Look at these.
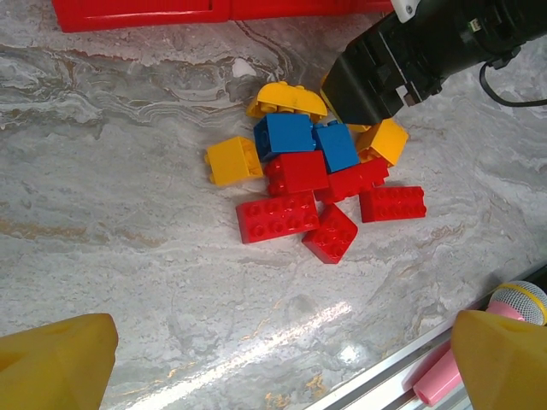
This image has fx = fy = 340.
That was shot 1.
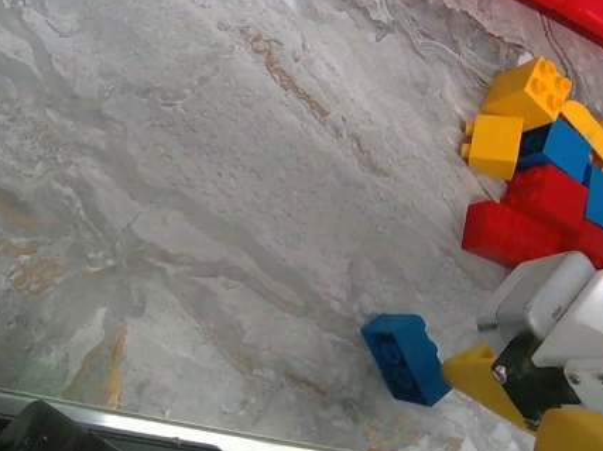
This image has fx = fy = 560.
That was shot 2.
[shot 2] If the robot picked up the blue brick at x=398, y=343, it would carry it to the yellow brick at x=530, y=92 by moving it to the right in the frame.
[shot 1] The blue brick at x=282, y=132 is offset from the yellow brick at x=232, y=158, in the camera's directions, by 0.038 metres right, 0.022 metres up and 0.012 metres forward.
